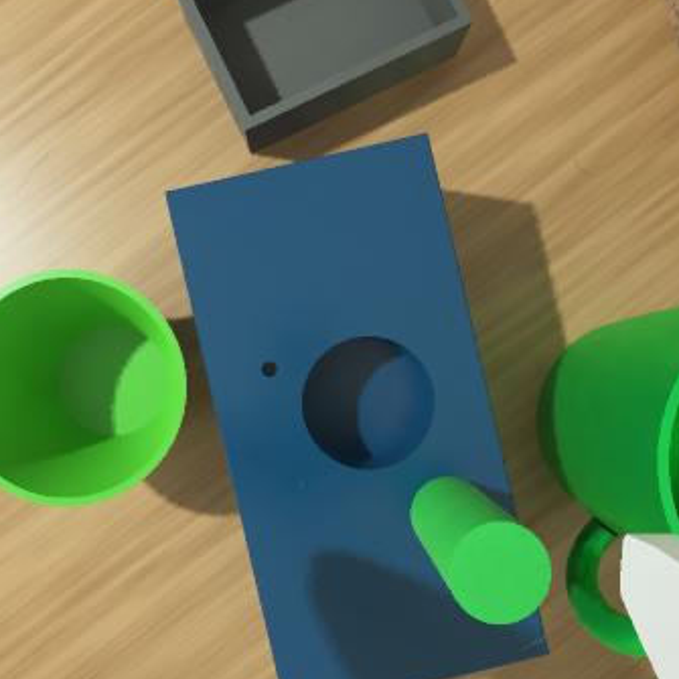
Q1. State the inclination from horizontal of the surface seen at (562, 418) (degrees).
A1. Approx. 87°.

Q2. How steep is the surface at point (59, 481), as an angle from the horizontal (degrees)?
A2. Approx. 77°.

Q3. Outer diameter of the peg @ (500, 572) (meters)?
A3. Approx. 0.021 m.

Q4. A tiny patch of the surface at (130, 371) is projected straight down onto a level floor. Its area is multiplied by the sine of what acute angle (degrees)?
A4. Approx. 90°.

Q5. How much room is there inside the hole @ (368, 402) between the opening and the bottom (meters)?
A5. Approx. 0.023 m.

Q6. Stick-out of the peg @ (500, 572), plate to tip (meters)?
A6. Approx. 0.056 m.

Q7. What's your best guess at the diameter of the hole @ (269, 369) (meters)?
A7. Approx. 0.004 m.

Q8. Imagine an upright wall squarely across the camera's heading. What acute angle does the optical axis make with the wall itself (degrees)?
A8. Approx. 3°.

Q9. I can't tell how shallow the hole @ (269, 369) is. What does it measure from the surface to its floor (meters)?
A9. Approx. 0.005 m.

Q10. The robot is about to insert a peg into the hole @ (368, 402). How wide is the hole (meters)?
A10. Approx. 0.037 m.

